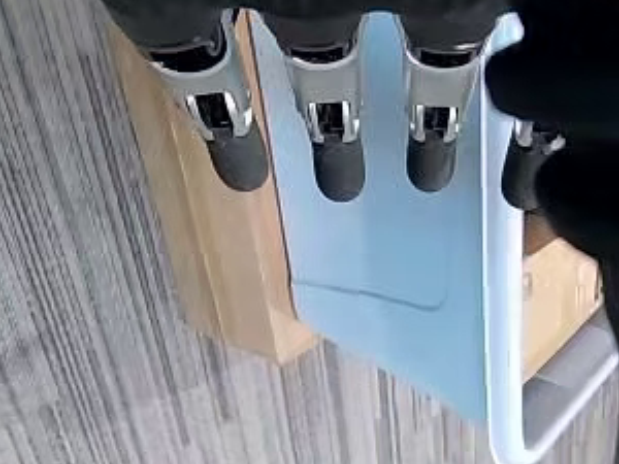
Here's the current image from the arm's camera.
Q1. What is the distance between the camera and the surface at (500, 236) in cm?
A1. 40.4

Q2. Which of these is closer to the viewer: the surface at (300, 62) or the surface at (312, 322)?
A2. surface at (300, 62)

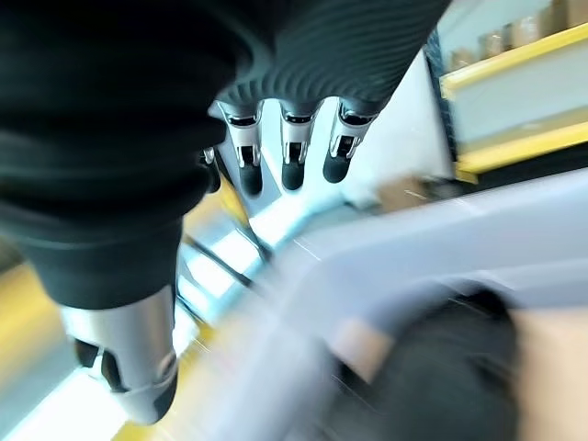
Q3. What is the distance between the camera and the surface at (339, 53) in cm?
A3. 7.4

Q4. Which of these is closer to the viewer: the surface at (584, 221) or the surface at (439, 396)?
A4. surface at (439, 396)

